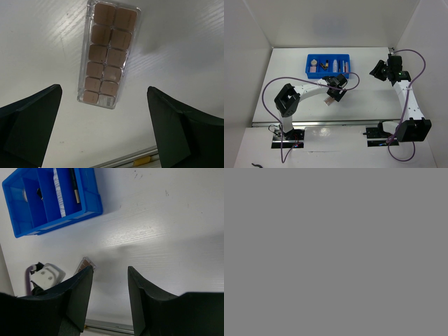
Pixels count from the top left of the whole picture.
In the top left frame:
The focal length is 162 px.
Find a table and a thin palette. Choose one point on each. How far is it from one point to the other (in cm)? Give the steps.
Table: pixel (28, 20), depth: about 17.4 cm
Thin palette: pixel (109, 53), depth: about 17.1 cm
Difference in the image plane: about 9.6 cm
Depth difference = 17.4 - 17.1 = 0.3 cm
Straight-line distance = sqrt(difference in the image plane^2 + depth difference^2) = sqrt(9.6^2 + 0.3^2) = 9.6 cm
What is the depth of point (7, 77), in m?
0.219
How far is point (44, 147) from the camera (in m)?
0.115
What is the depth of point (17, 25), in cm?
17.9
